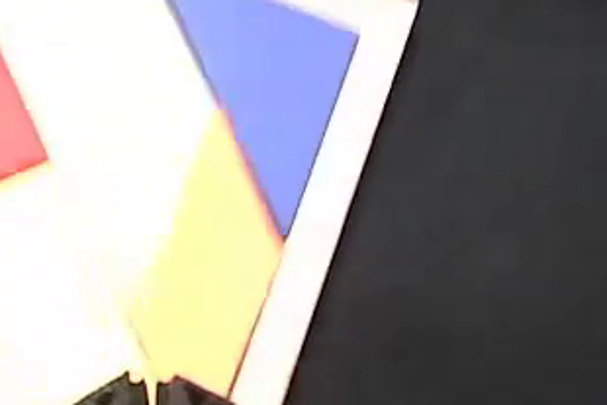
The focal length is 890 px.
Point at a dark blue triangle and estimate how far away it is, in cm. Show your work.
Pixel: (271, 61)
Edges: (215, 94), (346, 31)
Span in the image = √((346 − 215)² + (94 − 31)²) = 145 px
True span ≈ 3.1 cm
Depth = focal length × true span / span in the image = 890 × 3.1 / 145 = 19.0 cm
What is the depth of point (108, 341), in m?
0.18
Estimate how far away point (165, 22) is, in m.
0.19
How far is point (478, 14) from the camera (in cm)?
19.5
